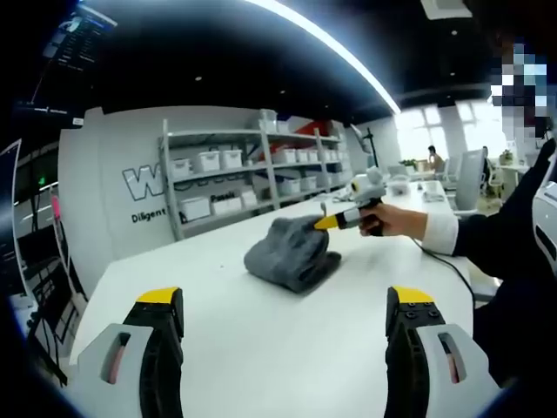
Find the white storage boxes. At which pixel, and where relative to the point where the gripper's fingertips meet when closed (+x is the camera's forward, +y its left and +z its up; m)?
(209, 161), offset (1.974, 0.888, 0.621)

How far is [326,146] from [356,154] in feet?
4.641

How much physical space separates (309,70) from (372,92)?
2122mm

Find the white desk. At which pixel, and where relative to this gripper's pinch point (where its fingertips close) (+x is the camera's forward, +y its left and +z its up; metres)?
[261, 340], offset (0.088, 0.026, -0.136)

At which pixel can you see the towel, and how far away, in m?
(291,252), 0.358 m

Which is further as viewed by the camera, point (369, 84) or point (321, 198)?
point (369, 84)

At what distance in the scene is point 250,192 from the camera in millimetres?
2884

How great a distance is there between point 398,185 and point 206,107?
3129 mm

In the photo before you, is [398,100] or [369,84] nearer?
[369,84]

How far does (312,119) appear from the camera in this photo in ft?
15.554

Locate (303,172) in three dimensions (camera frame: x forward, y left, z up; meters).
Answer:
(4.215, -0.495, 0.815)

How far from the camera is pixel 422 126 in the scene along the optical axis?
4003 millimetres

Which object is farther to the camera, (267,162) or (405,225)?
(267,162)

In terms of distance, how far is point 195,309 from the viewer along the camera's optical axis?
0.975 feet

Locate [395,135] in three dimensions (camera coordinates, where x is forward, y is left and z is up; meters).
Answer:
(4.746, -3.618, 2.311)

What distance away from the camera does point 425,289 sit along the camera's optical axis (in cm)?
21.7

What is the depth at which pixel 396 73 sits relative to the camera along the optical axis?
2.687 meters

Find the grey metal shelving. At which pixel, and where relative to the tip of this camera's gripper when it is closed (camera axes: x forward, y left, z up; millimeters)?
(268, 169), offset (2630, 200, 636)

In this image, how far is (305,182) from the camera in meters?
3.612

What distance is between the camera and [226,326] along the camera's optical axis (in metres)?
0.248

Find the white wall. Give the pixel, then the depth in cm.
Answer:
(148, 187), 207.6 cm

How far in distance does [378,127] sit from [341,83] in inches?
111.09
